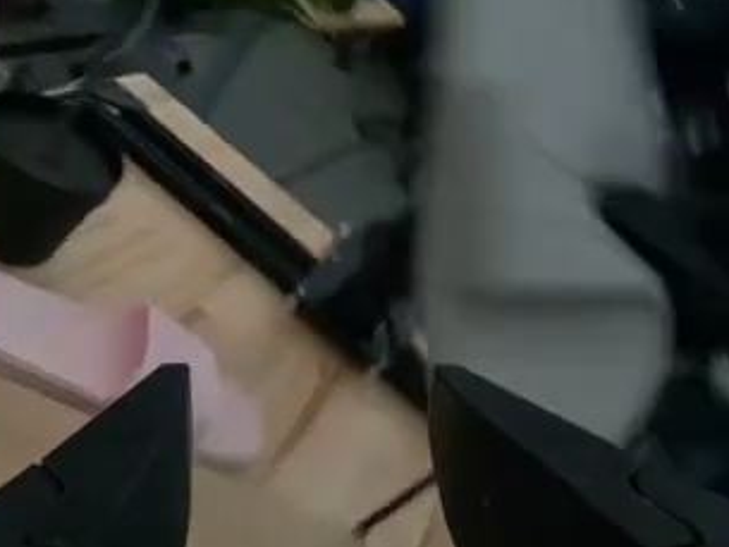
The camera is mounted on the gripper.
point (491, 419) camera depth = 9 centimetres
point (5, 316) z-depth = 53 centimetres
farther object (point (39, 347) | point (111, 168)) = point (111, 168)
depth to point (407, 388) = 87 centimetres
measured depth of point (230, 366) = 70 centimetres
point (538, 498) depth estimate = 8 centimetres
